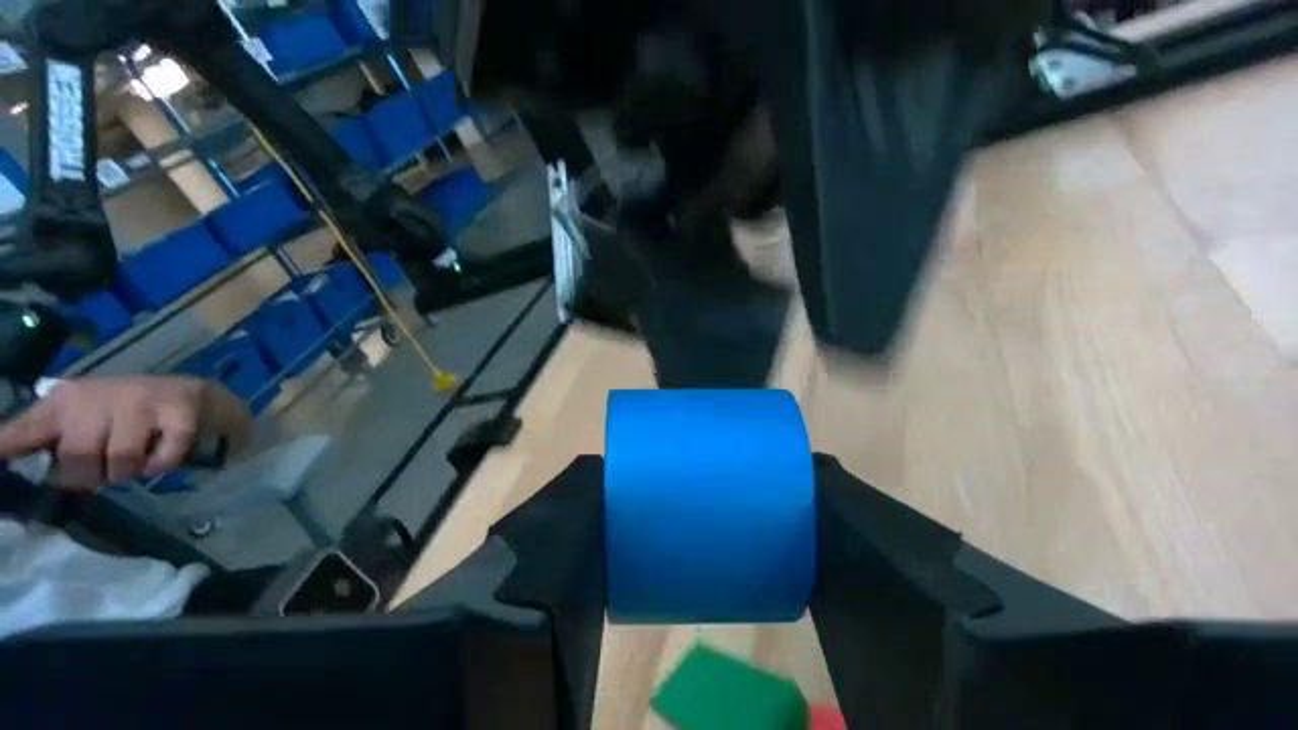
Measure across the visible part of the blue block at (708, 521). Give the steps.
Real span ≈ 3.6 cm
Opposite edges: (708, 390), (708, 623)
Span in the image = 623 - 390 = 233 px
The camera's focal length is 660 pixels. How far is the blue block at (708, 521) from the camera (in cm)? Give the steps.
Depth = focal length · real span / span in the image = 660 · 3.6 / 233 = 10.2 cm
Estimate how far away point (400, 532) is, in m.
0.41
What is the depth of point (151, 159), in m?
3.20
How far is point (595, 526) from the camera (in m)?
0.08
